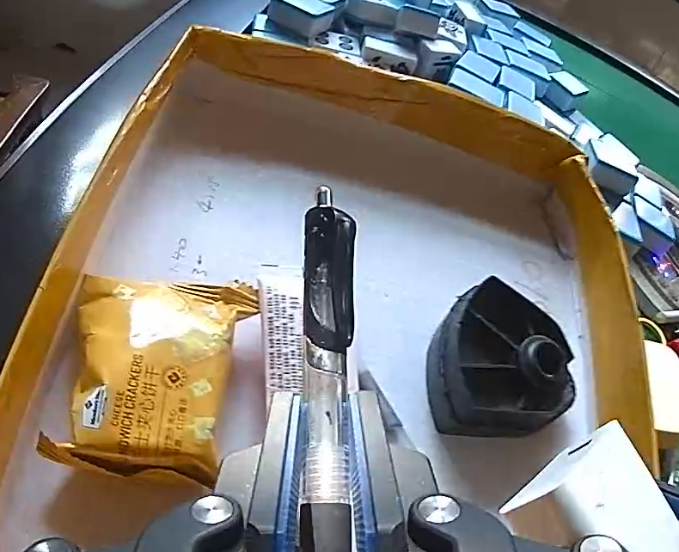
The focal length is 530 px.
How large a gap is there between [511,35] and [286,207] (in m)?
0.34

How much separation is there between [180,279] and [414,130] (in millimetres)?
144

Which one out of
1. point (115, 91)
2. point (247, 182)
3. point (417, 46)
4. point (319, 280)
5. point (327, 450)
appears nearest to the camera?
point (327, 450)

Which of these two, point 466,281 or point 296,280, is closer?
point 296,280

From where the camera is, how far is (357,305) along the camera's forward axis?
0.22 meters

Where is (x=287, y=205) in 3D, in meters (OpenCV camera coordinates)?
(-0.023, -0.032, 0.237)

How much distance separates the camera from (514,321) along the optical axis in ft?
0.69

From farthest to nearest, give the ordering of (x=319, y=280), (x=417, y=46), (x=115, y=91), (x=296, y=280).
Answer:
(x=417, y=46) → (x=115, y=91) → (x=296, y=280) → (x=319, y=280)

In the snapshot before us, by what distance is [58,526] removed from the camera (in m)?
0.14

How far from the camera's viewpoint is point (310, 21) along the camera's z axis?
0.35 metres

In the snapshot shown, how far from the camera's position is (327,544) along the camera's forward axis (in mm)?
100

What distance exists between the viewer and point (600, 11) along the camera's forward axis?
3.826 feet

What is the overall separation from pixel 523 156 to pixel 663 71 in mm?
1374

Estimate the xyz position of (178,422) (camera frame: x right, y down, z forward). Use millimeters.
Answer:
(-46, 43, 145)

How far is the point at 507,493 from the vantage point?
0.19 metres

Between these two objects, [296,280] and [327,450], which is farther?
[296,280]

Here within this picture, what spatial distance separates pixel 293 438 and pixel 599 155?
0.33 meters

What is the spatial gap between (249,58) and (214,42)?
0.063 ft

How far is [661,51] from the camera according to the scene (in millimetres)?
1193

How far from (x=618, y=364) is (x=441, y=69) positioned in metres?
0.25

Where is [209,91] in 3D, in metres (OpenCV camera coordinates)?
(-0.064, -0.091, 0.245)

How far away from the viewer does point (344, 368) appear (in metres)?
0.13

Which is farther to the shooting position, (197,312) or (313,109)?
(313,109)
